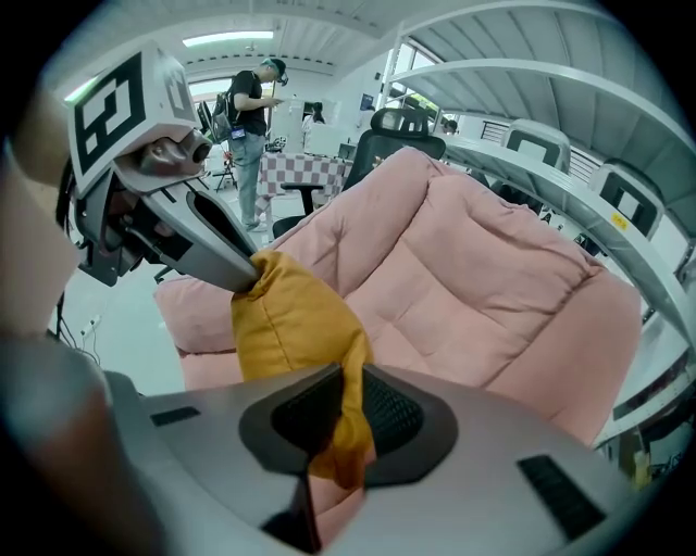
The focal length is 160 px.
* **further back: pixel 424,154 or pixel 388,146:** pixel 388,146
* **pixel 402,163 z-depth:** 13.0 inches
* **estimated depth of pixel 398,220:** 13.8 inches
* **range to pixel 328,212:** 13.6 inches
* **depth reading for pixel 492,324:** 9.3 inches
